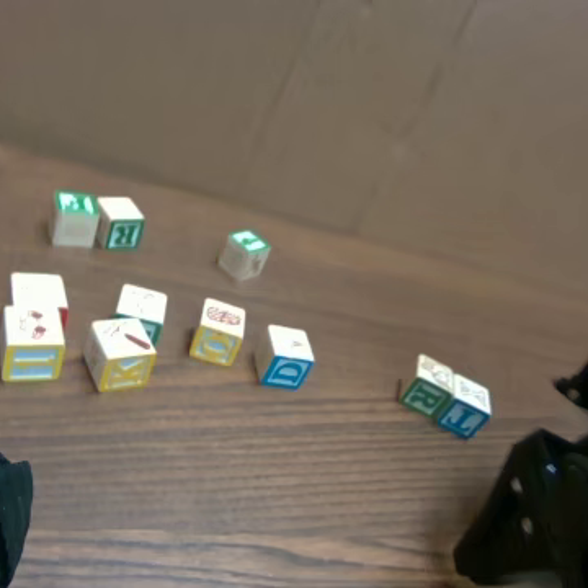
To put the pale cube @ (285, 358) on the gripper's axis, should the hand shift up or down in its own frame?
down
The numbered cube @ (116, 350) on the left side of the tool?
yes
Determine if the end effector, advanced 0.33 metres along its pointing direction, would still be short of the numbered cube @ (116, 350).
no
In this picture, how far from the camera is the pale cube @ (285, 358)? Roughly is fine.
0.36 metres
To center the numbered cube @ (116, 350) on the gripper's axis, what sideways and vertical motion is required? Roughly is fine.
0.09 metres left, then 0.09 metres down
